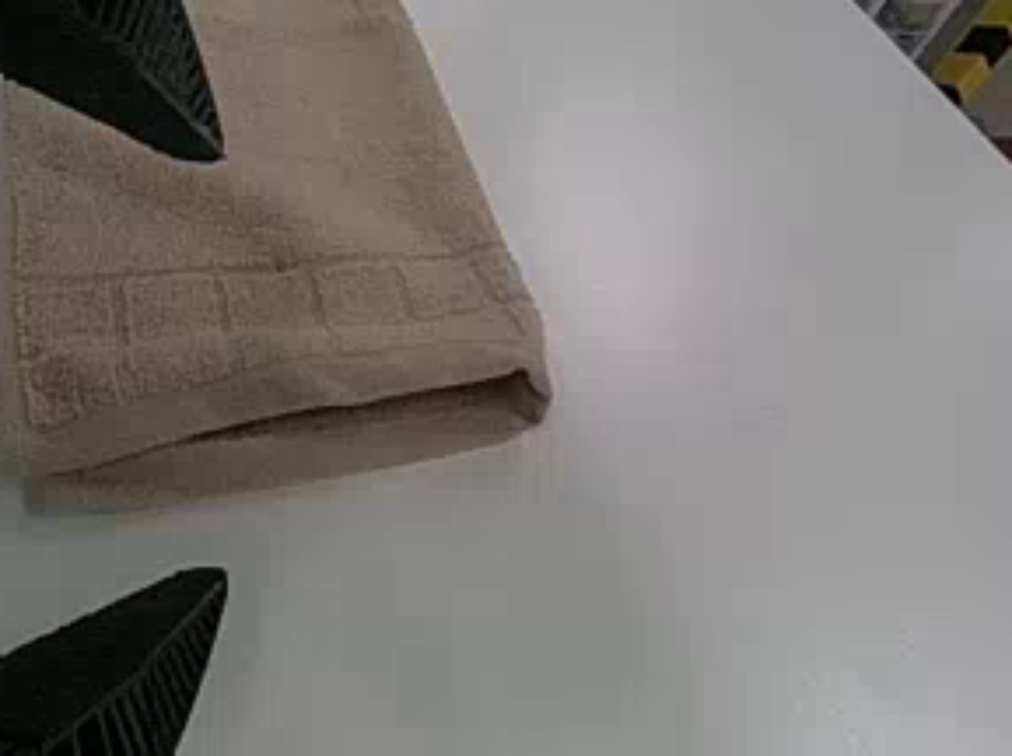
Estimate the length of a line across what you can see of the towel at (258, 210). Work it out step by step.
Actual span ≈ 16.7 cm
Opposite edges: (1, 247), (476, 179)
Span in pixels = √((476 - 1)² + (247 - 179)²) = 480 px
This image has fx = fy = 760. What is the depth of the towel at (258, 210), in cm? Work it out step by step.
Depth = focal length × actual span / span in pixels = 760 × 16.7 / 480 = 26.4 cm
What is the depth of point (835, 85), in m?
0.489
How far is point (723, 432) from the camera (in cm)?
28.8
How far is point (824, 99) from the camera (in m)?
0.474
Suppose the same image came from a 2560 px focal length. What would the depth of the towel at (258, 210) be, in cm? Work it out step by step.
Depth = focal length × actual span / span in pixels = 2560 × 16.7 / 480 = 89.1 cm
